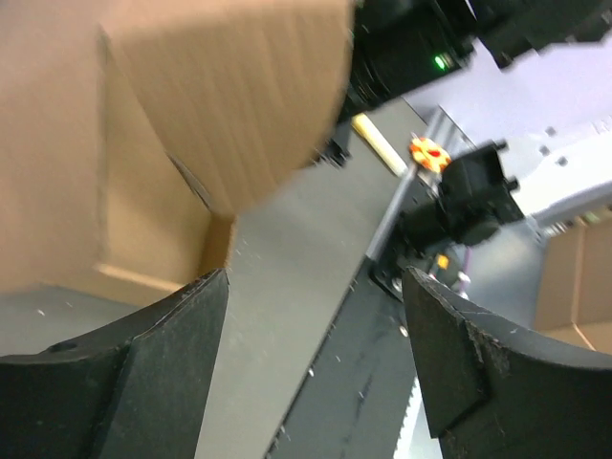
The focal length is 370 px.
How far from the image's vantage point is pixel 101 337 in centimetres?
8.1

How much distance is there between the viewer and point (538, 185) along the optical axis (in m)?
0.341

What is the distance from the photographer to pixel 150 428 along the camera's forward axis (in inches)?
3.24

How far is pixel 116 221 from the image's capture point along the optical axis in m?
0.289

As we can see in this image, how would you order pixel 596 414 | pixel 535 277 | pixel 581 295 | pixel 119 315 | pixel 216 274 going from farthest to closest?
pixel 535 277, pixel 581 295, pixel 119 315, pixel 216 274, pixel 596 414

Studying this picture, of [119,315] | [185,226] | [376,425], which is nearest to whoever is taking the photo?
[119,315]

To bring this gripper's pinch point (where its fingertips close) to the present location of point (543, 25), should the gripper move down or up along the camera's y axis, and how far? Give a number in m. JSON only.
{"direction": "up", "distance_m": 0.121}

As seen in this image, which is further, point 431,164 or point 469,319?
point 431,164

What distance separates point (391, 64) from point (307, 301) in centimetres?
22.4

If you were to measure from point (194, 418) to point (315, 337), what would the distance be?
0.815 ft

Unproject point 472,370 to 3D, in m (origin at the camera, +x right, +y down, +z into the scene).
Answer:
(0.036, 0.031, 0.083)

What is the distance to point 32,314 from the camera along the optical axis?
0.240 m

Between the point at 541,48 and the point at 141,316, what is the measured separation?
0.224 meters

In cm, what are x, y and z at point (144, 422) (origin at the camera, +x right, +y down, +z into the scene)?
(-3.6, 4.1, 8.0)

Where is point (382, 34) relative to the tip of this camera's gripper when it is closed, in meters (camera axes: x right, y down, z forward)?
(0.042, -0.135, 0.071)

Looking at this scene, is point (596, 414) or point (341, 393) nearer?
point (596, 414)

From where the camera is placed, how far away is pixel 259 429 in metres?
0.293

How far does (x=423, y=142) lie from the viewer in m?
0.578

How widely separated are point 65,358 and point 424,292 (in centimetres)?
9.6

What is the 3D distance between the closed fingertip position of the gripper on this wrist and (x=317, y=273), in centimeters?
23.6

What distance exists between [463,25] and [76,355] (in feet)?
0.791

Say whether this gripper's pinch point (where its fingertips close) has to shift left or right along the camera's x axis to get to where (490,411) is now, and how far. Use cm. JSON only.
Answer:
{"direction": "right", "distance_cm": 3.5}

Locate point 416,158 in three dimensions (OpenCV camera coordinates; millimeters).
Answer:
(157, -107, 554)

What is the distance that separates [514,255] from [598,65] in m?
0.299

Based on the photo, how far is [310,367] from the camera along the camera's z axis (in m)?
0.338

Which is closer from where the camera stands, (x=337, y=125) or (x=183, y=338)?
(x=183, y=338)

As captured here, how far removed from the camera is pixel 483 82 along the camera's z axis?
0.610 metres
